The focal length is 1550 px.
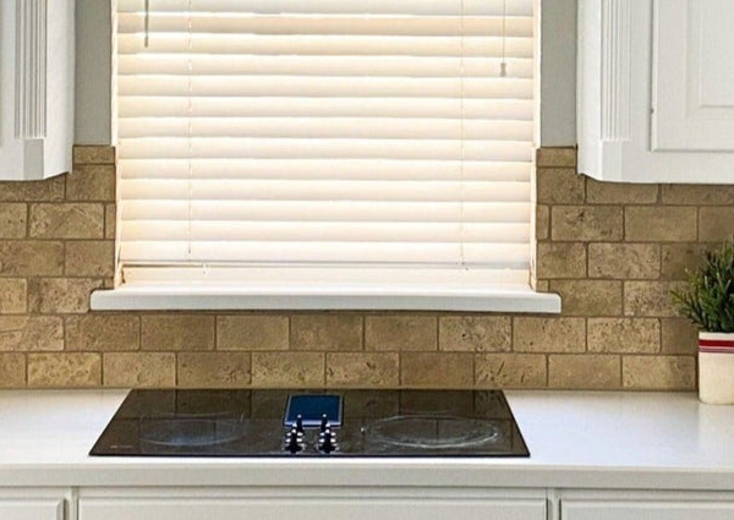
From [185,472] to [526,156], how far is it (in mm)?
1039

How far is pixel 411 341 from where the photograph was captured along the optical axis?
3120 millimetres

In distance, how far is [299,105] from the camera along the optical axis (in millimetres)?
3121

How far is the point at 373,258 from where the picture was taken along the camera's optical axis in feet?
10.3

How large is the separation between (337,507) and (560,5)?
1134mm

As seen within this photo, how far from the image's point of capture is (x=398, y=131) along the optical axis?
3130mm

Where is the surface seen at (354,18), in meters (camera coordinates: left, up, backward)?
(0.03, 0.48, -3.09)

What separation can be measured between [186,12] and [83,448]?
0.94m

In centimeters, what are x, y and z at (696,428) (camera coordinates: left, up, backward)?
(-59, -30, -279)

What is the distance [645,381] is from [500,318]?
315 mm

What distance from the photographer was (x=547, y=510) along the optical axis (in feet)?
8.31

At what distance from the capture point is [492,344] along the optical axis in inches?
123

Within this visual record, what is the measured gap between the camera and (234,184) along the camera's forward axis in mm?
3131

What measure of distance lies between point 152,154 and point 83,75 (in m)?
0.21

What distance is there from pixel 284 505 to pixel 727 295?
100 cm

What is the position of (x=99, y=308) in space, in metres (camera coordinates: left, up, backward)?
(0.53, -0.10, -3.07)

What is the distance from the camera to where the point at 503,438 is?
2.69 m

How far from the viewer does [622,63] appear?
108 inches
